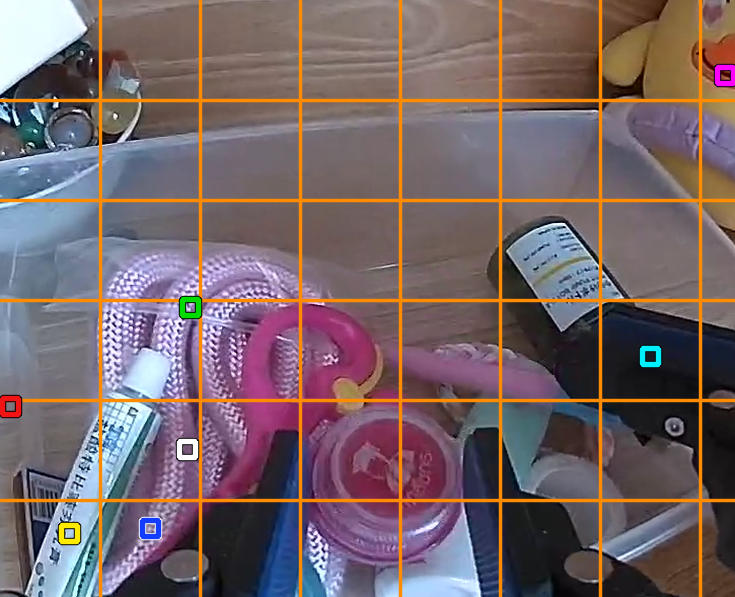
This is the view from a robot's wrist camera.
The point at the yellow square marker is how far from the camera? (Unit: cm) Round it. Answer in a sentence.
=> It's roughly 12 centimetres from the lens.
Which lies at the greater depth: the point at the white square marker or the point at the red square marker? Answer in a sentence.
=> The point at the red square marker is further away.
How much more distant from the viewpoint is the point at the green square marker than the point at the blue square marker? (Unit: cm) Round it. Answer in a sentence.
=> My estimate is 3 centimetres.
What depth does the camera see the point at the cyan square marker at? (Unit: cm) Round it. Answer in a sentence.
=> It's roughly 14 centimetres from the lens.
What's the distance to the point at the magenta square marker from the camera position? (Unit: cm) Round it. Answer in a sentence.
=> That's 27 centimetres.
